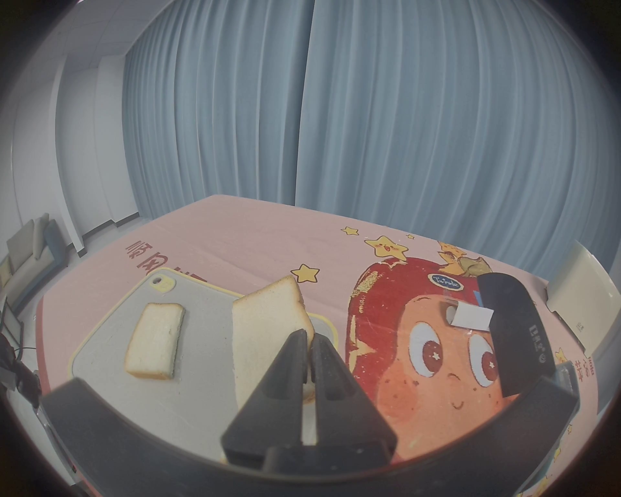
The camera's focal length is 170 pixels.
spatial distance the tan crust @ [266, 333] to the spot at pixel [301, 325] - 2.3 cm
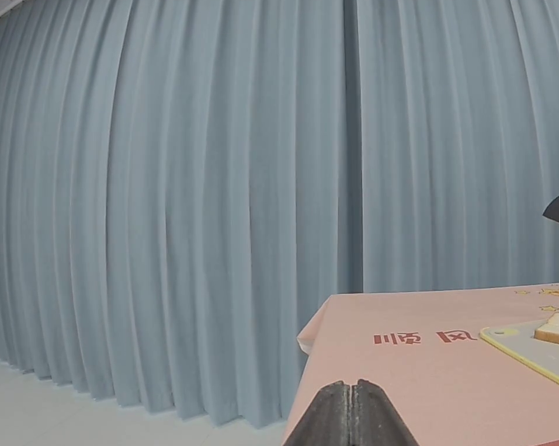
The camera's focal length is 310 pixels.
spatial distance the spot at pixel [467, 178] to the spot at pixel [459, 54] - 58.4 cm
